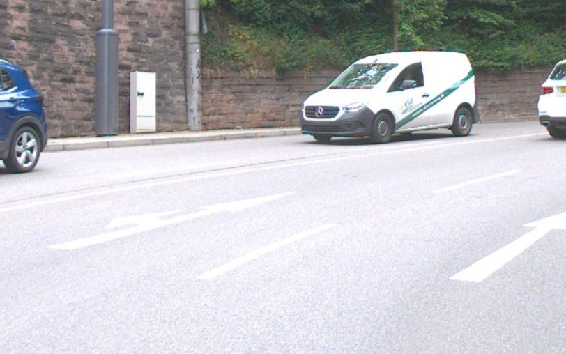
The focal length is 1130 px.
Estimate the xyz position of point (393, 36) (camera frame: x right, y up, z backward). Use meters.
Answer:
(3.37, 4.08, -34.02)

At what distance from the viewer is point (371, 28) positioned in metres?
33.6

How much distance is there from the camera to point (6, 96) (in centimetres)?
1583

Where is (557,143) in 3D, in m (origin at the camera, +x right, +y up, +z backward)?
(5.19, 0.59, -21.12)

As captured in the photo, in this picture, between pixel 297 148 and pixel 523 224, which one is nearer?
pixel 523 224

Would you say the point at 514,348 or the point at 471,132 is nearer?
the point at 514,348

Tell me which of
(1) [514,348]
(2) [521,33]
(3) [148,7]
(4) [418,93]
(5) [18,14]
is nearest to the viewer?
(1) [514,348]

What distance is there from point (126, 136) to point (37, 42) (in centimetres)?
288

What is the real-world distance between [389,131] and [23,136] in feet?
29.5

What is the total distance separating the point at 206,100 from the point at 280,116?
8.29 feet

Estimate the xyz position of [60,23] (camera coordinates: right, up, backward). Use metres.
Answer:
(-5.10, 3.37, -25.85)

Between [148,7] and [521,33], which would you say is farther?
[521,33]

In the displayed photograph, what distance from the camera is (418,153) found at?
19.8m

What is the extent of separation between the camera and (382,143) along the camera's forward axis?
2268 cm

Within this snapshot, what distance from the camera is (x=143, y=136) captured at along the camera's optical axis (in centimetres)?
2484

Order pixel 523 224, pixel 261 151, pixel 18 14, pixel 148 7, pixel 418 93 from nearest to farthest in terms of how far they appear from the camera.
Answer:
1. pixel 523 224
2. pixel 261 151
3. pixel 418 93
4. pixel 18 14
5. pixel 148 7

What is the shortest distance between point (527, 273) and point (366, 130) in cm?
1370

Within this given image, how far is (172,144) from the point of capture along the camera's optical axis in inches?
904

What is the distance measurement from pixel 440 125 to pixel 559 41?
15.1 m

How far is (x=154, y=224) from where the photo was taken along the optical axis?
37.2ft

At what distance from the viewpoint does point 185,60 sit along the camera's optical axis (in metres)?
28.5

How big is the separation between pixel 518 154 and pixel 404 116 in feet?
14.2

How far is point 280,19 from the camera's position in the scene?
3243cm
